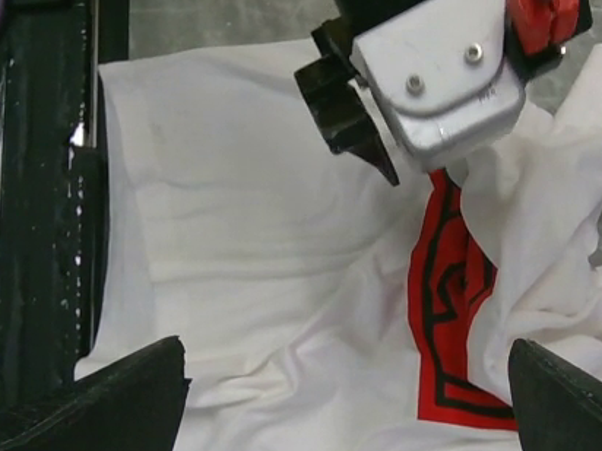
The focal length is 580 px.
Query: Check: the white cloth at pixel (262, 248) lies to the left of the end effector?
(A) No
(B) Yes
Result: B
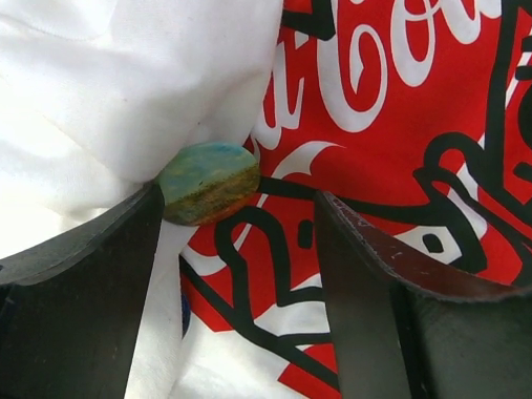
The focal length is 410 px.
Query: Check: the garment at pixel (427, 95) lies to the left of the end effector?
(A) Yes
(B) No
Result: B
